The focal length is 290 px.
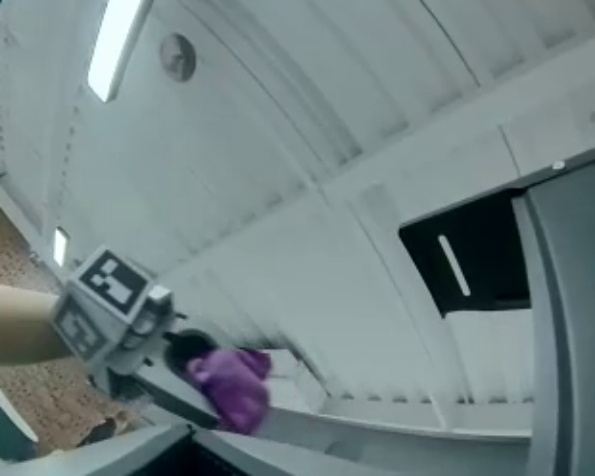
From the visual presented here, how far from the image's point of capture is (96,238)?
9.466 ft

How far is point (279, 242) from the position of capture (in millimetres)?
1796

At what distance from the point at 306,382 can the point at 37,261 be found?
4.027 meters

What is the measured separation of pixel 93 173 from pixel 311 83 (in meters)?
2.142

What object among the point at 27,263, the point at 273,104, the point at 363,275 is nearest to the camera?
the point at 273,104

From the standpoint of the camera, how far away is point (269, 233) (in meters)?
1.648

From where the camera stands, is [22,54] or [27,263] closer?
[22,54]

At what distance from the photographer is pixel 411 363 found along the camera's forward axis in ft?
6.035

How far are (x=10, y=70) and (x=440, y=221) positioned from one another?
3469 mm

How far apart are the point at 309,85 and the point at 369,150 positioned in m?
0.375

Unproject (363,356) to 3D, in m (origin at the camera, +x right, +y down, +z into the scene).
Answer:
(0.499, 0.807, 2.003)

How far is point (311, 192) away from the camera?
1418mm

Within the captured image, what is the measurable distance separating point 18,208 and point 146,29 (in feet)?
12.008

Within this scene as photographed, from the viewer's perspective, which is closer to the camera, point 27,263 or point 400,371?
point 400,371

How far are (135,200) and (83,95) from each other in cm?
96.4

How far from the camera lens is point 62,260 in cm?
272.6

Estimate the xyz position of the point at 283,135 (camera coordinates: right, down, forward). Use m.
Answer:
(-0.054, -0.501, 1.425)

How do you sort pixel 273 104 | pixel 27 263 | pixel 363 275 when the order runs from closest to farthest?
pixel 273 104 < pixel 363 275 < pixel 27 263

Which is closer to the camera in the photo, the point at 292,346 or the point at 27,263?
the point at 292,346

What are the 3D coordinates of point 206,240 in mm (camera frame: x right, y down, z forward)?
(-674, 11, 2100)

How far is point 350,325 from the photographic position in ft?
6.247

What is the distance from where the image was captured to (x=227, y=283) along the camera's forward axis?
87.59 inches

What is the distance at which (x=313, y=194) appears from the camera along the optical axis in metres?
1.423
